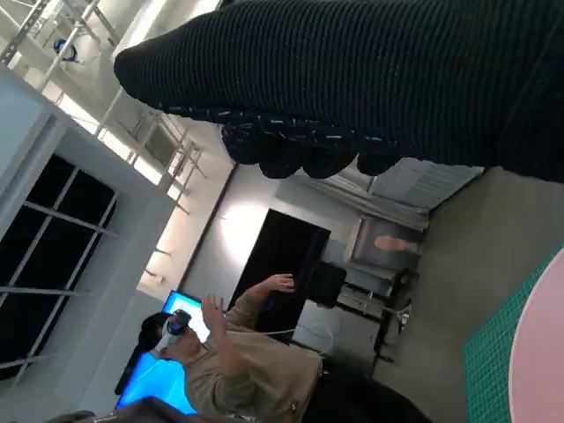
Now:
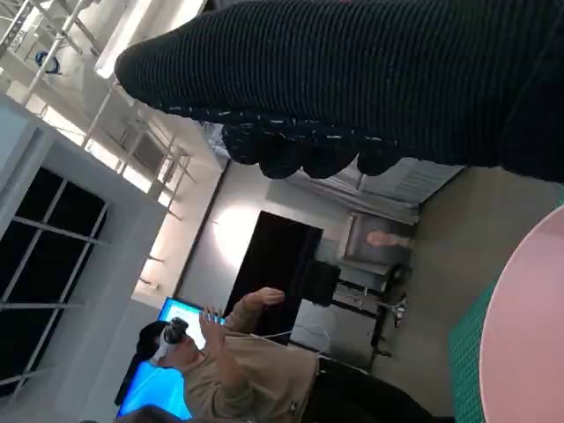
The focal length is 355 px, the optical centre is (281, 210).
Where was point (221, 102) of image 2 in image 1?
on the gripper
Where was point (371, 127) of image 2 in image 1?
on the gripper
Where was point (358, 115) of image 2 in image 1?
on the gripper
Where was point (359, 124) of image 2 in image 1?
on the gripper
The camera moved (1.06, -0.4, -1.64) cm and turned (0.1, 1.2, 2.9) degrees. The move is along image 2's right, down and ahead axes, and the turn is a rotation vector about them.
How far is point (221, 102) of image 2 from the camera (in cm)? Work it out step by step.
Same point in image 1: it moves with the camera, so can't triangulate
Depth by eye ≈ 7.8 cm
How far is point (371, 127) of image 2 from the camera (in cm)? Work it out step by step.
Same point in image 1: it moves with the camera, so can't triangulate
Depth by eye ≈ 7.0 cm
